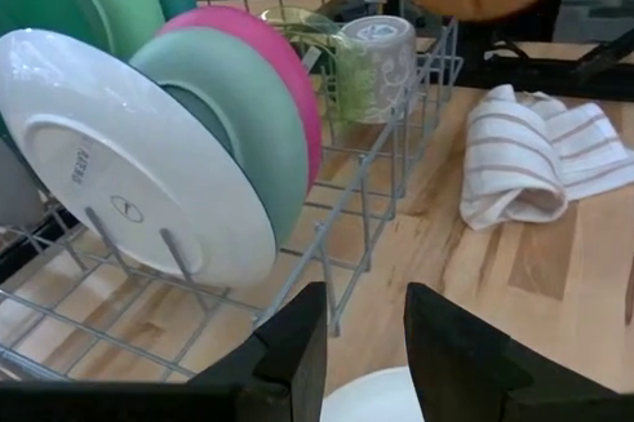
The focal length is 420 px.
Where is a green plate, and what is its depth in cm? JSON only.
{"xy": [195, 58], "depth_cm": 27.0}
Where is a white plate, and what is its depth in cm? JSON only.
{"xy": [125, 156], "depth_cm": 23.3}
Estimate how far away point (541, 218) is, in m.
0.402
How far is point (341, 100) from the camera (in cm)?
50.5
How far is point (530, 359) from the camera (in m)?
0.067
